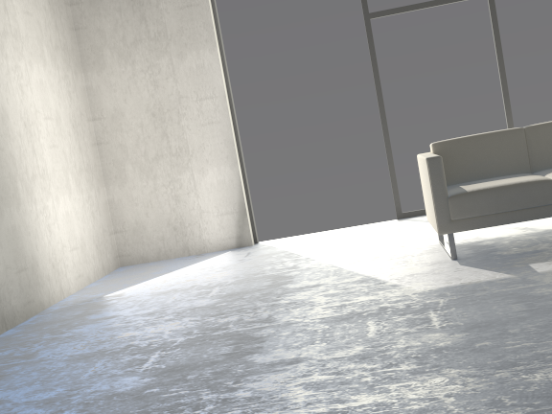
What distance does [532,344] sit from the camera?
2.86 metres

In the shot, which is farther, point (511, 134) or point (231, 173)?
point (231, 173)

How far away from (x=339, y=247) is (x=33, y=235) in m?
2.16

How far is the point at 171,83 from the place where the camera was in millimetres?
7264

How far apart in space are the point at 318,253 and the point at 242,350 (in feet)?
8.61

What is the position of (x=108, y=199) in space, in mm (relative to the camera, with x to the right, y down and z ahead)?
(-1465, -63, 7403)

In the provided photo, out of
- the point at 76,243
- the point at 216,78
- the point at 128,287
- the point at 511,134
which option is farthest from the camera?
the point at 216,78

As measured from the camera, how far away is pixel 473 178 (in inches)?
210

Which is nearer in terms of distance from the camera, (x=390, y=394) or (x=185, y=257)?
(x=390, y=394)

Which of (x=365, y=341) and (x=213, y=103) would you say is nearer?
(x=365, y=341)

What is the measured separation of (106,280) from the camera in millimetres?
6679

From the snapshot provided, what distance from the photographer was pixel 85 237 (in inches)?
264

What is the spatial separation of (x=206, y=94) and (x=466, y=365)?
4.88 meters

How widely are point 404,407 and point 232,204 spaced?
195 inches

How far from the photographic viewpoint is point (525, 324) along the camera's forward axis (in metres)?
3.14

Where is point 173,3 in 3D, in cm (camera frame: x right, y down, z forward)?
(-87, -172, 720)

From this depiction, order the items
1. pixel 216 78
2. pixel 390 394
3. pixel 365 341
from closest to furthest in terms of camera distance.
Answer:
pixel 390 394
pixel 365 341
pixel 216 78

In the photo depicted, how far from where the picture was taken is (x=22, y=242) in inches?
216

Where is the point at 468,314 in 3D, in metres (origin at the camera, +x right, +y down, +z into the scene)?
(0.77, 0.43, 3.44)

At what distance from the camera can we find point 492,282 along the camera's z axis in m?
4.01

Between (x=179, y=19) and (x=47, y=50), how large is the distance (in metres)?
1.22

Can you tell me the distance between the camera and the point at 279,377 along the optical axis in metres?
3.00

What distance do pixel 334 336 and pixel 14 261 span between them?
105 inches
